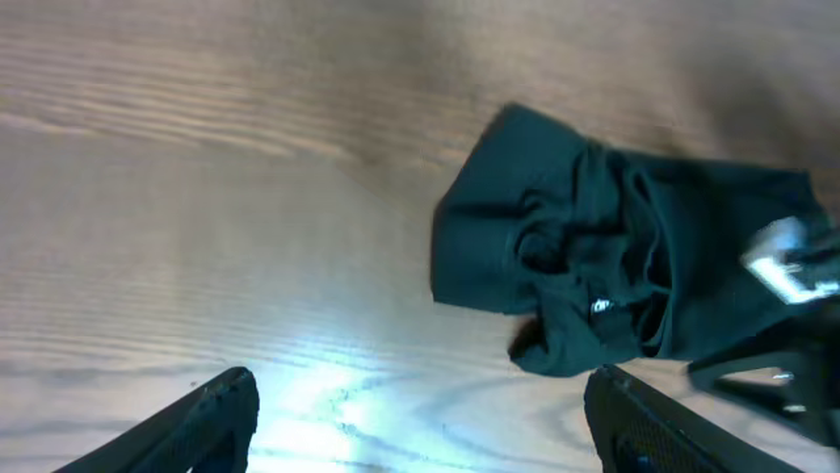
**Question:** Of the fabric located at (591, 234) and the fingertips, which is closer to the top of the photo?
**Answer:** the fabric located at (591, 234)

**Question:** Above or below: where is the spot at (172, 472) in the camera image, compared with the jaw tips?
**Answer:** below

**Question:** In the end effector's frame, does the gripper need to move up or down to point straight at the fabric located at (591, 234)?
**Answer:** down

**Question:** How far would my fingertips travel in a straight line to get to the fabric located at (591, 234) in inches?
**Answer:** 12.7in

